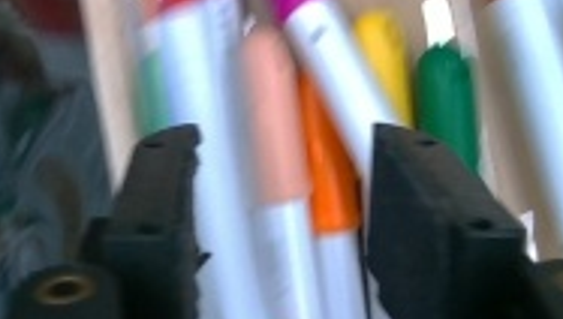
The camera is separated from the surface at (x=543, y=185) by 0.197 metres.
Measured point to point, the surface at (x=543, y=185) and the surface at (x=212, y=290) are 0.101 metres apart.
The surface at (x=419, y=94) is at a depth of 0.187 metres.
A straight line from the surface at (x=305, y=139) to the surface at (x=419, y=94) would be 0.034 metres long.
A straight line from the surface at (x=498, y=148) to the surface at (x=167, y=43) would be 0.102 metres long.
